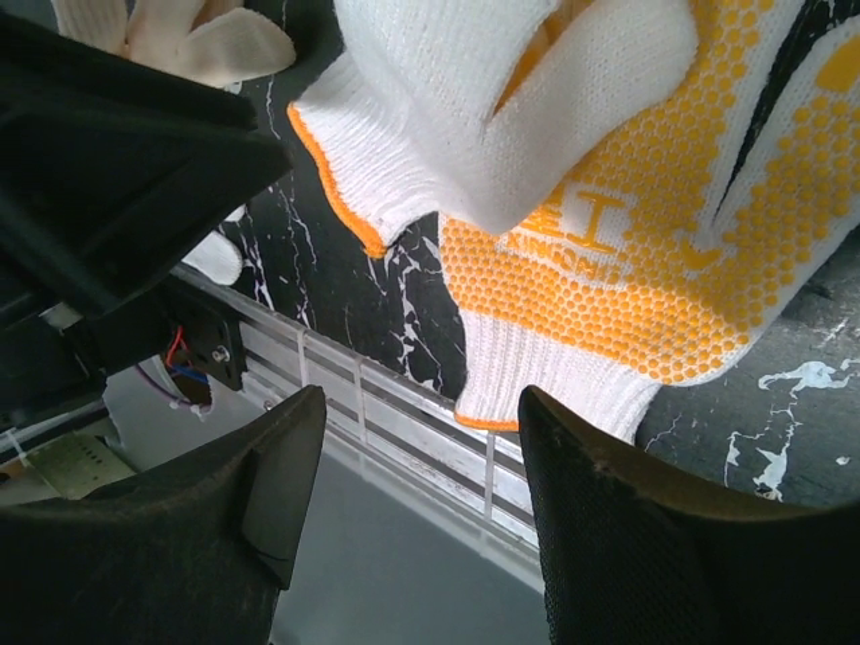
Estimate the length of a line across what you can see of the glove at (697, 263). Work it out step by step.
True size ≈ 7.5 cm
Endpoints: (597, 146), (759, 335)
Size in pixels = √((759 - 597)² + (335 - 146)²) = 249 px
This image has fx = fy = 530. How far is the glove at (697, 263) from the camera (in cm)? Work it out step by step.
Distance from the camera = focal length · true size / size in pixels = 530 · 7.5 / 249 = 16.0 cm
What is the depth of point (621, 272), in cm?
17.2
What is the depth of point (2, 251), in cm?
14.6
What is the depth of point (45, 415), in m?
0.333
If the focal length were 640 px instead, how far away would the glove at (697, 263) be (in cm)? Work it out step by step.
Distance from the camera = focal length · true size / size in pixels = 640 · 7.5 / 249 = 19.3 cm
